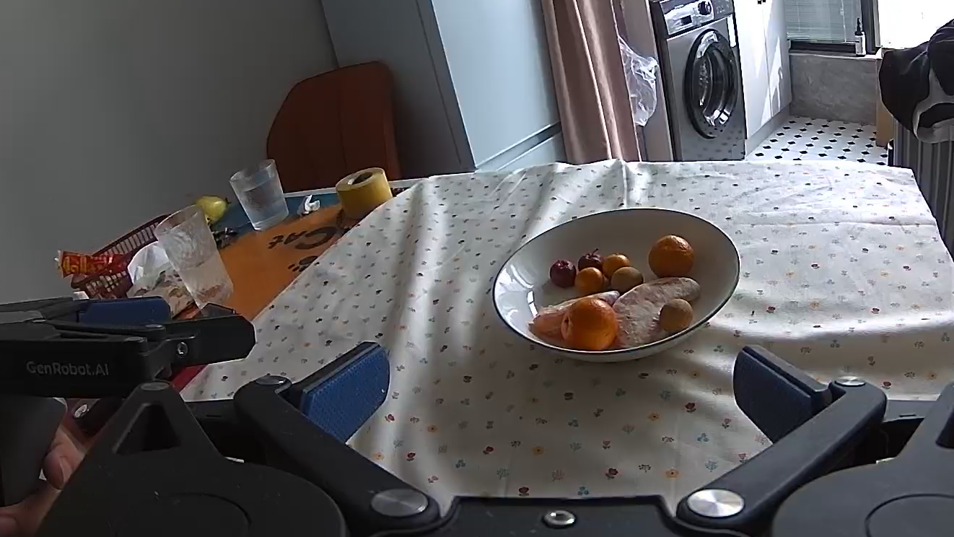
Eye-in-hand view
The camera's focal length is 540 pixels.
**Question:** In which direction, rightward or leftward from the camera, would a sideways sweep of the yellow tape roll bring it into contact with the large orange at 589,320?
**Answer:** rightward

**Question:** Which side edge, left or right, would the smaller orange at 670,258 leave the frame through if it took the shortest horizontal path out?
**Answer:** right

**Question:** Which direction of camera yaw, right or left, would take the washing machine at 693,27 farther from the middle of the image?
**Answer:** left

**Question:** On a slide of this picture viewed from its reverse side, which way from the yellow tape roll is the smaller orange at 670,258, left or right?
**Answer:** left

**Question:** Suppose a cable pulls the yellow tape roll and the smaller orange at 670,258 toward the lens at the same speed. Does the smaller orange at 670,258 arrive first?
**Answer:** yes

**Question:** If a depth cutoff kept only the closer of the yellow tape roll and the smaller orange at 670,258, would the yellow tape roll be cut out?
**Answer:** yes

